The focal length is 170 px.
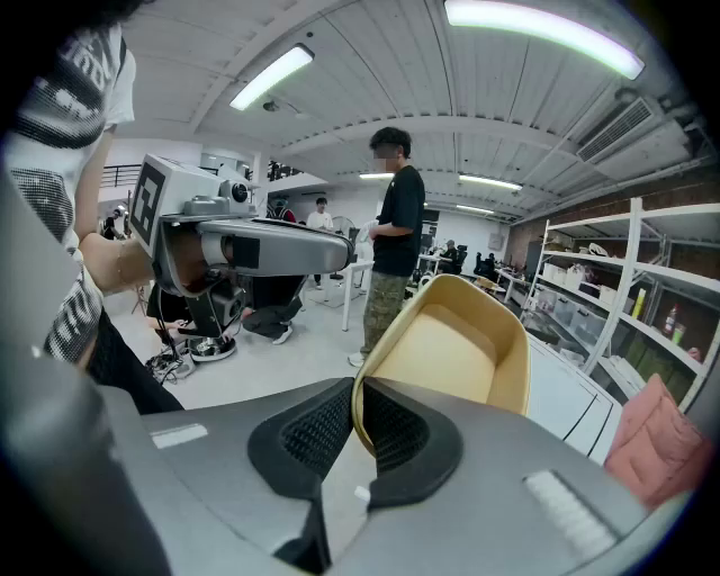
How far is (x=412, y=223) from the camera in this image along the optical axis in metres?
0.974

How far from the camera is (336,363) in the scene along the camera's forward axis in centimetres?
148.1

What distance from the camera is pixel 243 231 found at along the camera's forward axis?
9.4 centimetres

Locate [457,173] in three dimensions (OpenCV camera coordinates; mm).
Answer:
(2310, -2761, 3234)

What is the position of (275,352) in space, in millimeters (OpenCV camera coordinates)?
(-805, 595, 1468)

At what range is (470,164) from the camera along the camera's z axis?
2.644 m

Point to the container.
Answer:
(457, 349)

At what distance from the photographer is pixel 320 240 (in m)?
0.110

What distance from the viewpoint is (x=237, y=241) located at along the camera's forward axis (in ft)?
0.313

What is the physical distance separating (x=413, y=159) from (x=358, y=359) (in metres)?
3.994

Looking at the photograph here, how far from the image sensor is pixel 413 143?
244.7 centimetres

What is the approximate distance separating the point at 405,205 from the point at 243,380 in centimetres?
172.9

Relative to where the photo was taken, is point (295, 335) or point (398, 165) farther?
point (295, 335)

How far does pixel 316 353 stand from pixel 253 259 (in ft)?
5.365

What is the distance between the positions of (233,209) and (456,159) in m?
4.091

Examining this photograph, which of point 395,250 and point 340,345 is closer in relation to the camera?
point 395,250

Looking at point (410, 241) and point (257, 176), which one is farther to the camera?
point (257, 176)

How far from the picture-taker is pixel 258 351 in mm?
1430
